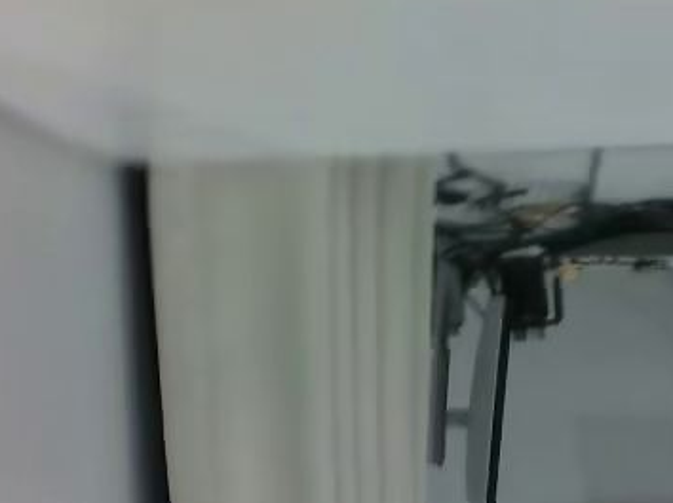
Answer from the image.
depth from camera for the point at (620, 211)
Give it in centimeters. 144.4
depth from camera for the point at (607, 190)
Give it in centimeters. 127.2
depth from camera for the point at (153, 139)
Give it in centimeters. 65.0
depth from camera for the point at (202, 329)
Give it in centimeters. 70.7
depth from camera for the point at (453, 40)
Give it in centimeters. 45.0
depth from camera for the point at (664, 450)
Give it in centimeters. 237.9
